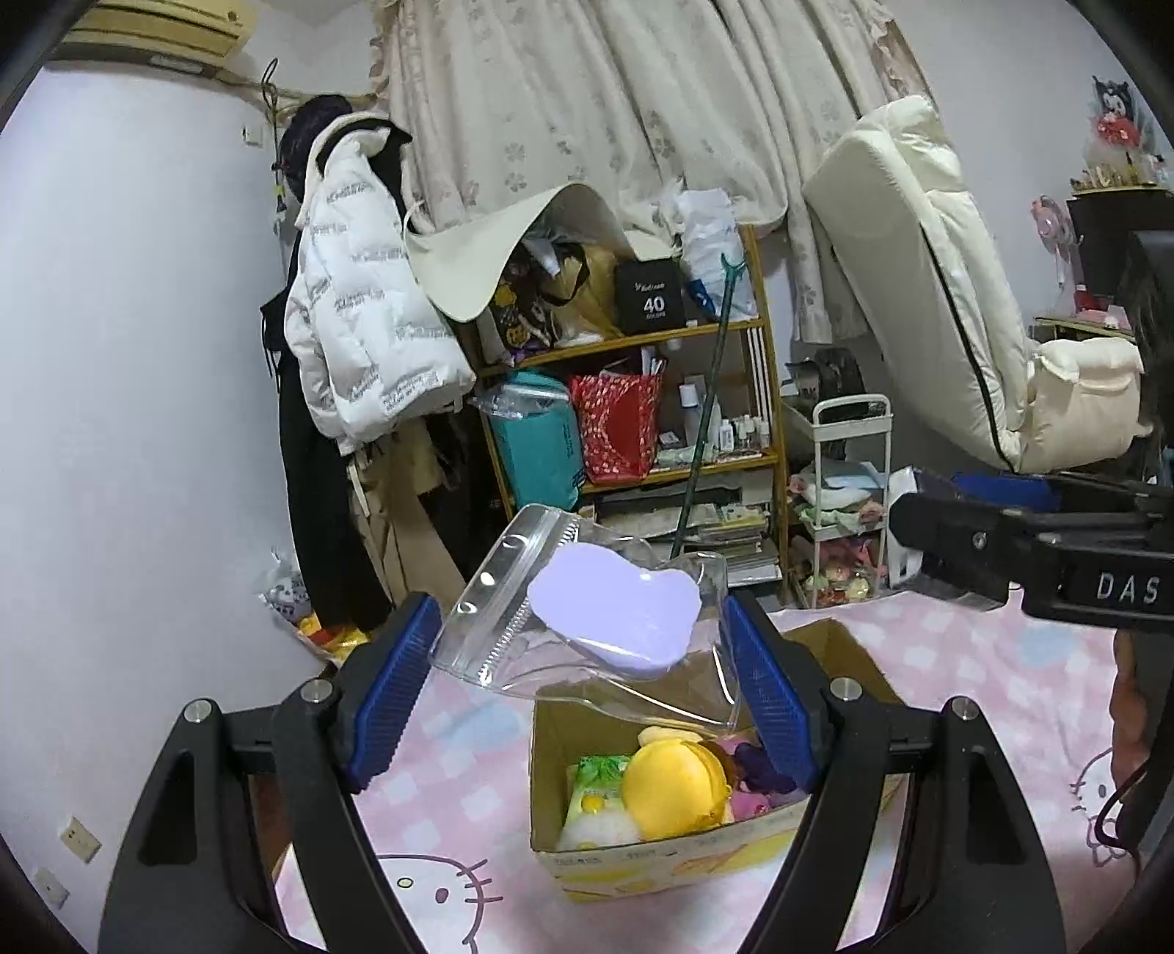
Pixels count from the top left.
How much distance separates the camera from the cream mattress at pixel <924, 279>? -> Approximately 58.2 centimetres.
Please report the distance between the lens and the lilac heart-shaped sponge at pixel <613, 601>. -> The camera is 10.8 centimetres from the lilac heart-shaped sponge at pixel <613, 601>.
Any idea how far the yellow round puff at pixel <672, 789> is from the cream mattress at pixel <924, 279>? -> roughly 86.5 centimetres
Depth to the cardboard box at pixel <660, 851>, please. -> The camera is 18.4 centimetres from the cardboard box at pixel <660, 851>.
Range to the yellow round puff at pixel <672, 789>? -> Depth: 23.9 centimetres.
